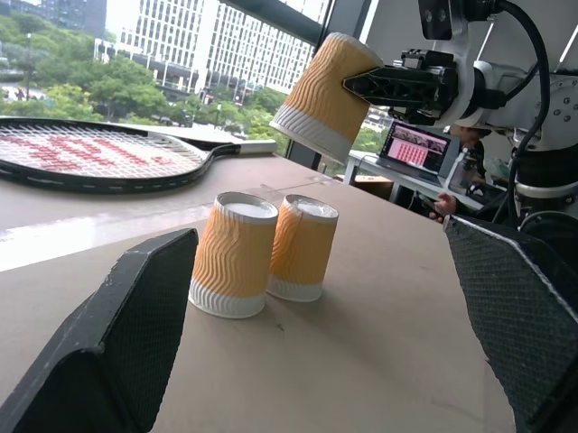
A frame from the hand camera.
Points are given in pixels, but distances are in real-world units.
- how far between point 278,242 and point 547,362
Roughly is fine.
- 267 mm.
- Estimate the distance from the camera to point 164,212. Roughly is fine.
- 418 mm.
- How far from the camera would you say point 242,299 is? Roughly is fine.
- 281 mm.
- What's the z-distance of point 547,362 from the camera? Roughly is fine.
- 62 mm.
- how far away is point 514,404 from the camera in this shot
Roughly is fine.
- 70 mm.
